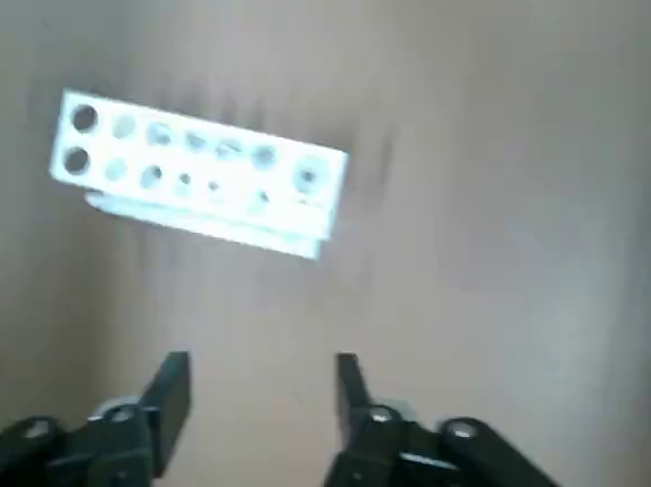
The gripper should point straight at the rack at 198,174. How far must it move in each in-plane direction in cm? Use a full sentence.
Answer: Lining the jaws up with the rack at 198,174 requires a translation of 6.5cm to the left and 6.5cm up.
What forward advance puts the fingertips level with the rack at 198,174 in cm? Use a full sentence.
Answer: Along the gripper's pointing direction, the rack at 198,174 lies ahead of the fingertips by 20.5cm.
